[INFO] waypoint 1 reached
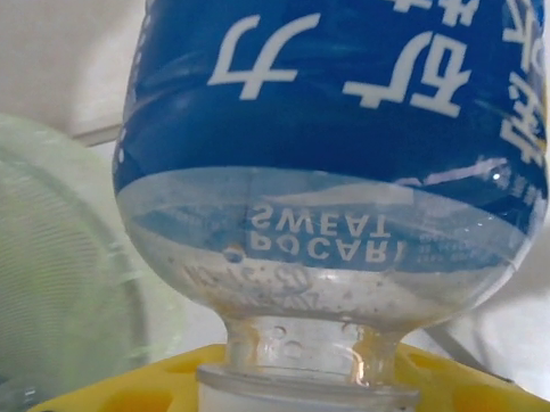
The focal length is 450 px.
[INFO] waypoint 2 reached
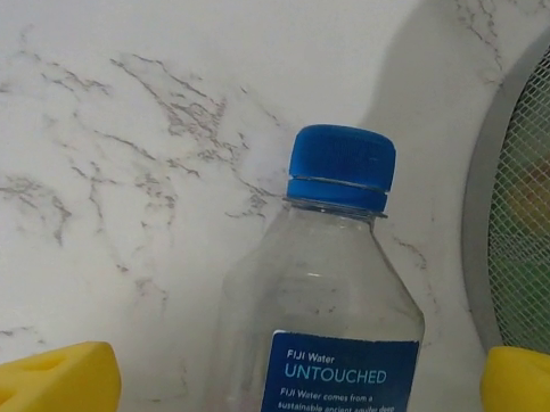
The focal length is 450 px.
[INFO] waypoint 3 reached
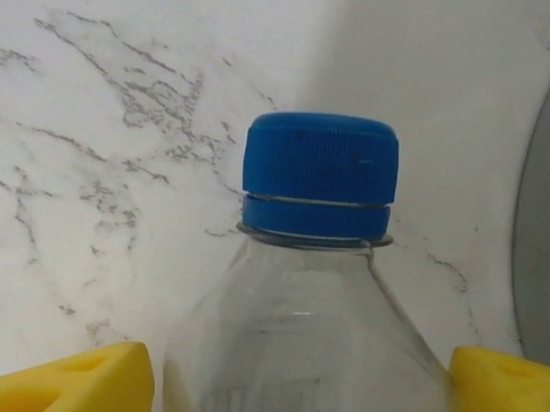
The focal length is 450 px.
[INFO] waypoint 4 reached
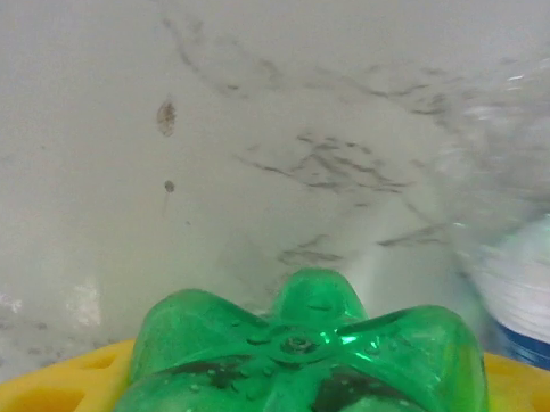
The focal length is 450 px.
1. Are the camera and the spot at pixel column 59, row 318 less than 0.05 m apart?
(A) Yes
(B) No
(B) No
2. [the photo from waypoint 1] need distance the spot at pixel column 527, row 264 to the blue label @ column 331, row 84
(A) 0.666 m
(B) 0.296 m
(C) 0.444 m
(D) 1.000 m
(A) 0.666 m
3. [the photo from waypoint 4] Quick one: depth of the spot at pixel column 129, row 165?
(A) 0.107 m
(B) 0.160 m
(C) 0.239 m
(A) 0.107 m
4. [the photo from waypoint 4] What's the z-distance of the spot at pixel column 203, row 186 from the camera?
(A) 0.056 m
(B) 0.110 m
(B) 0.110 m
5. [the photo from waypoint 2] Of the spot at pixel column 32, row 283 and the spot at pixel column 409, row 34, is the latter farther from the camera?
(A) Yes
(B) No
(A) Yes
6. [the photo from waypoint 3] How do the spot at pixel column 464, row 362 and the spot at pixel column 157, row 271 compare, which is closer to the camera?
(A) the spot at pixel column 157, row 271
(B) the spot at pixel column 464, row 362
(B) the spot at pixel column 464, row 362
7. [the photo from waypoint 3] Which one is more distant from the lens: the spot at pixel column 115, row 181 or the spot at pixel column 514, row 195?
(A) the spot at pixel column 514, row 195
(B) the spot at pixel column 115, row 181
(A) the spot at pixel column 514, row 195
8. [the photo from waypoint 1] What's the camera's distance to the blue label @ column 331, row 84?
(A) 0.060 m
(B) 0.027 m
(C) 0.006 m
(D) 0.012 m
(A) 0.060 m
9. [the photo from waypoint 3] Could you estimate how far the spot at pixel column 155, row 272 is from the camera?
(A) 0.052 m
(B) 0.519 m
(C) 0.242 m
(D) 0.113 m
(D) 0.113 m
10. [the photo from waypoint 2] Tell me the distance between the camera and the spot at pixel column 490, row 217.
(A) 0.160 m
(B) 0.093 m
(A) 0.160 m
